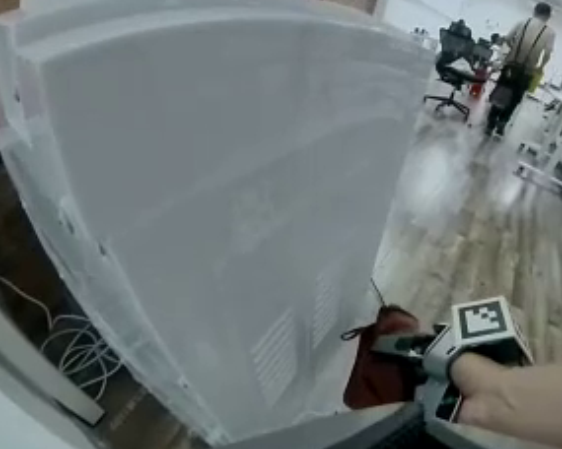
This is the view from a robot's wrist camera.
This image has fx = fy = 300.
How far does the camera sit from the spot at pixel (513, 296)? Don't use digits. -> forty inches
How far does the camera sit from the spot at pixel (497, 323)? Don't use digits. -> nine inches
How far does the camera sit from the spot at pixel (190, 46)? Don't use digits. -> four inches
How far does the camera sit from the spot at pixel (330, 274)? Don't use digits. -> eleven inches
